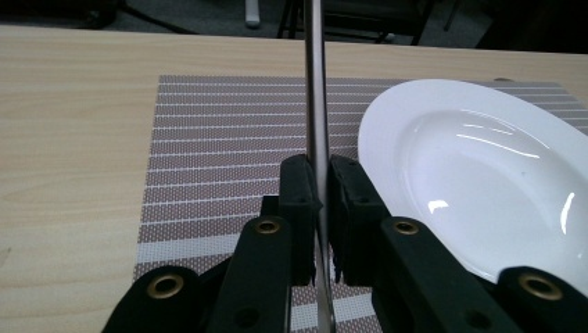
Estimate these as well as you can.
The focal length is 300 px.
Q1. how far away is the knife at (315, 104) from the camera in this shot
No need to be exact. Reply in plain English.
A1. Estimated at 4 inches.

Q2. Distance, the knife at (315, 104) to the plate at (486, 172)? No need to be exact. Reply in plain English.
A2. I'd say 8 inches.

Q3. Distance from camera: which is greater, the plate at (486, 172) or point (40, 237)? Reply in plain English.
A3. The plate at (486, 172) is further.

Q4. For this image, determine the depth of point (10, 189). No need to be exact. Reply in plain English.
A4. That's 7 inches.

Q5. Of the two, point (36, 165) and point (309, 208), which is closest to the camera? Reply in plain English.
A5. The closer one is point (309, 208).

Q6. Is the separation between point (201, 236) and the camera under 20 inches?
A6. Yes.

Q7. Can you tell how far point (390, 153) is from the camera? No need to be exact. Reply in plain English.
A7. Looks like 8 inches.

